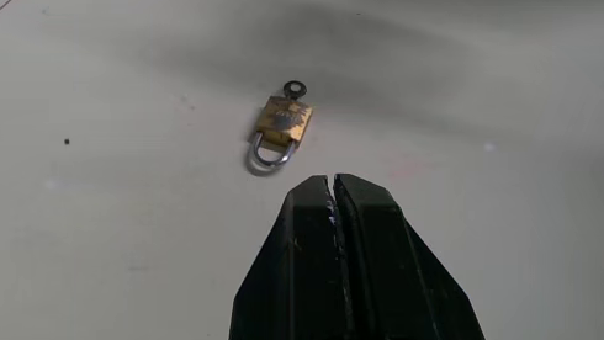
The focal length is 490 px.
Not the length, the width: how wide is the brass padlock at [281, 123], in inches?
around 0.9 in
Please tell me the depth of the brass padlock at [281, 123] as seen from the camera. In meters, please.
around 0.228 m
